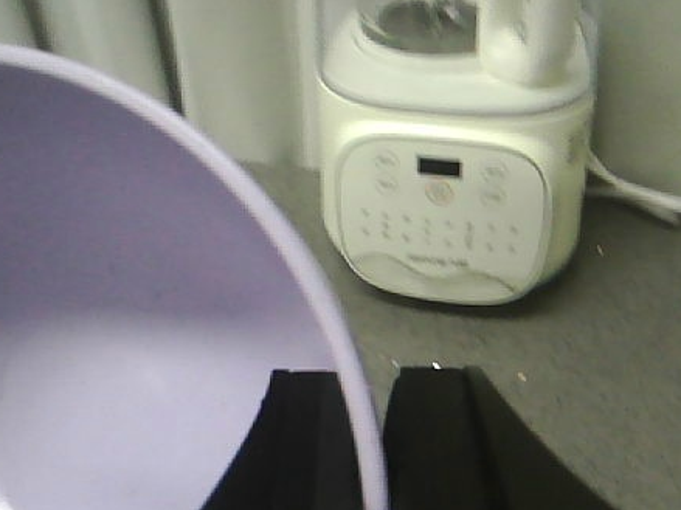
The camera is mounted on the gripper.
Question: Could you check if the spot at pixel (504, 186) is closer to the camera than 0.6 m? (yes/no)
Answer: Yes.

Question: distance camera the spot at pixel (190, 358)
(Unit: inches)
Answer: 6.5 in.

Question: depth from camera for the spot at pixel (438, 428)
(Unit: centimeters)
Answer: 10.1 cm.

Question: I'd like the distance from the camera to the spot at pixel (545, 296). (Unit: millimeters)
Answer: 592 mm.

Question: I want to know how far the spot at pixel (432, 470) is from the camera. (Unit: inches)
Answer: 3.7 in.

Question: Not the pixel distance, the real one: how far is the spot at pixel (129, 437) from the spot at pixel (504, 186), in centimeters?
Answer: 37.4 cm.

